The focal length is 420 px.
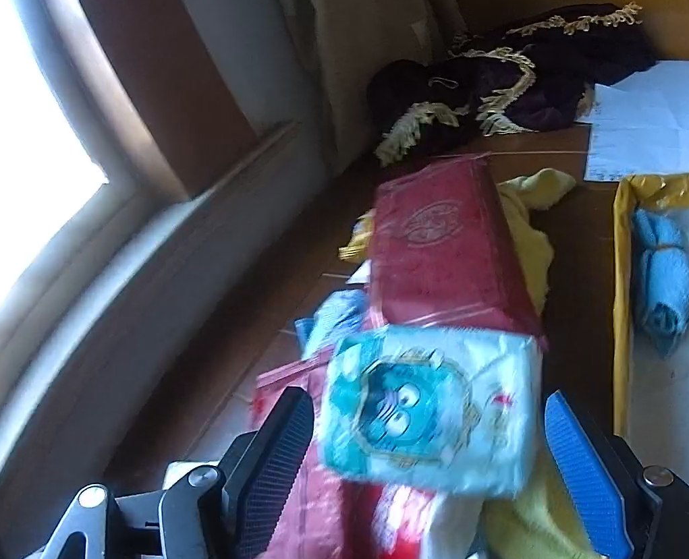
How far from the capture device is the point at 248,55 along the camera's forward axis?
1.358 feet

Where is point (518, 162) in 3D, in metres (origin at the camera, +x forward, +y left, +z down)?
(0.353, -0.160, -0.111)

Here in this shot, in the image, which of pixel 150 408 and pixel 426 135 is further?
pixel 426 135

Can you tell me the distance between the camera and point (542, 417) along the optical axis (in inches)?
4.55

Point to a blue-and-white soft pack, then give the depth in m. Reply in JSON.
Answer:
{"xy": [435, 414], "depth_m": 0.132}

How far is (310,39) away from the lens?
16.83 inches

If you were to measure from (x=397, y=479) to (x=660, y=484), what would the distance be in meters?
0.090

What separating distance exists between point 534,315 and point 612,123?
1.046 feet

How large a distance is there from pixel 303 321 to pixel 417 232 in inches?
4.94

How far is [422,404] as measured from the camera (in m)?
0.136

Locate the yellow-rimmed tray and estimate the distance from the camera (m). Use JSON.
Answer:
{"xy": [621, 292], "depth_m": 0.146}

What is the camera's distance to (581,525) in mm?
119

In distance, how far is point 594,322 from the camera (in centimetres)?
20.1

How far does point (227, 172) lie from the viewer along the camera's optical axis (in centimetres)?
40.2

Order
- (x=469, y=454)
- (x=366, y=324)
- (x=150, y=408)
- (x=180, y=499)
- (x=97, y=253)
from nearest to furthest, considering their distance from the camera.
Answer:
(x=180, y=499)
(x=469, y=454)
(x=366, y=324)
(x=150, y=408)
(x=97, y=253)

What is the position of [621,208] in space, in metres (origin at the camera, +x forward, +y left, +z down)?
(0.180, -0.143, -0.039)

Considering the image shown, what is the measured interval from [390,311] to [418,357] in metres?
0.041

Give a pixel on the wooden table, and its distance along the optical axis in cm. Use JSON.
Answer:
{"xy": [577, 292], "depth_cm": 22.0}

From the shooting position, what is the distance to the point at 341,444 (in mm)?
143

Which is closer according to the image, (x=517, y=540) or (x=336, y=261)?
(x=517, y=540)
